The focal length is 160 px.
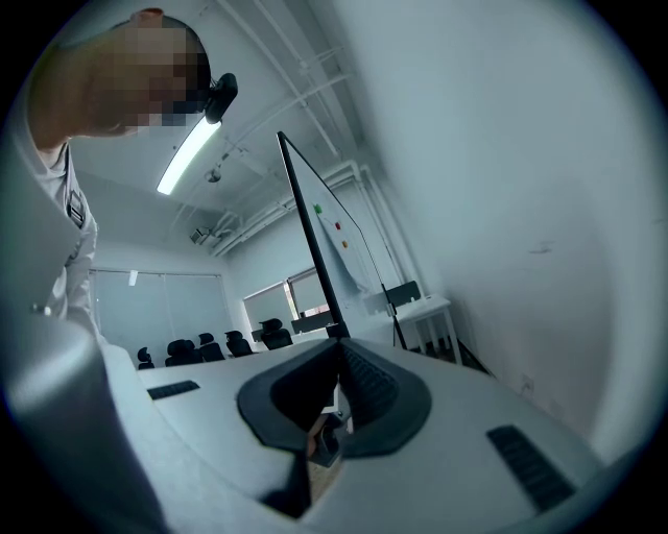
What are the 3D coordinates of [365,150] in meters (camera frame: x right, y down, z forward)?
(0.502, -1.967, 2.349)

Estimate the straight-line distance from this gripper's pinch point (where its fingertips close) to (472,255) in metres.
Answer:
1.144

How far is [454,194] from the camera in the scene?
2.499ft

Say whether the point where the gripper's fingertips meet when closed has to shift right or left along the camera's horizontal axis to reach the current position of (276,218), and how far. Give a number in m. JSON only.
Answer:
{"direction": "left", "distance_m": 1.064}

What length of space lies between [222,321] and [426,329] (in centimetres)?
365.6

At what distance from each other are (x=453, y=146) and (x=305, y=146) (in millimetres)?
2472

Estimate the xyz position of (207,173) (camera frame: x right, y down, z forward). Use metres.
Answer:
(-1.494, -1.052, 1.362)

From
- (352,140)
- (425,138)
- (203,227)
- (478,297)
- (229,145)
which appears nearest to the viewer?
(425,138)

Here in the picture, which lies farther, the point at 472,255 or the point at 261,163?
the point at 261,163

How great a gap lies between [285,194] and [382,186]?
1.543m

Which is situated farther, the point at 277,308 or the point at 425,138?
the point at 277,308

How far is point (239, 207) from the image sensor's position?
296.7cm

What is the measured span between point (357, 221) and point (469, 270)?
1.683 metres

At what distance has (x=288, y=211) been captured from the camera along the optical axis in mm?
2518

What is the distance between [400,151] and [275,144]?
1.949 m

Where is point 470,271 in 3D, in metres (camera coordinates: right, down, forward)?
(0.948, 0.050, 0.923)

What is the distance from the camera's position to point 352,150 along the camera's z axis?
2361 millimetres

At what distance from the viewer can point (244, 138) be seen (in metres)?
1.242

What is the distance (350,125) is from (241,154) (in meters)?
1.679

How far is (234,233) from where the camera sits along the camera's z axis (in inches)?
107.00

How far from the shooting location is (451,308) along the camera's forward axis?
5.295 feet

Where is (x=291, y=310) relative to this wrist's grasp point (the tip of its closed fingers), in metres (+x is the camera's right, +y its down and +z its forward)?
(-0.839, 0.808, 2.738)

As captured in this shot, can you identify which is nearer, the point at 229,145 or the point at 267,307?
the point at 229,145

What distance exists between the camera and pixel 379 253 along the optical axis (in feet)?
7.231

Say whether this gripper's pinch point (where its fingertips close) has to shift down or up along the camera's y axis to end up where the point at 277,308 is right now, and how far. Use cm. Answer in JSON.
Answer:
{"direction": "down", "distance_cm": 81.3}

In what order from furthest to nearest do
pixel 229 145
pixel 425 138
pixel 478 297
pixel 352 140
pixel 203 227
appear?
1. pixel 203 227
2. pixel 352 140
3. pixel 229 145
4. pixel 478 297
5. pixel 425 138

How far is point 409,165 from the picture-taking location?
119.0cm
